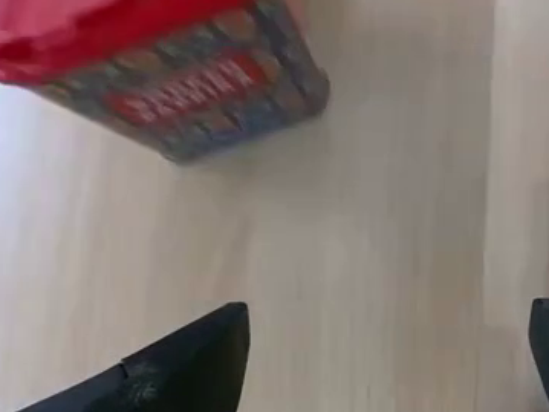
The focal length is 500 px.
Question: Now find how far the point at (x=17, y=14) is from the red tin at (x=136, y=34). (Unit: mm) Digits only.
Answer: 22

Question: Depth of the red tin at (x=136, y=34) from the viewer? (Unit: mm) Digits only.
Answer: 97

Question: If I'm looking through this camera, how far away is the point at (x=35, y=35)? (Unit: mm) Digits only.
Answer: 98

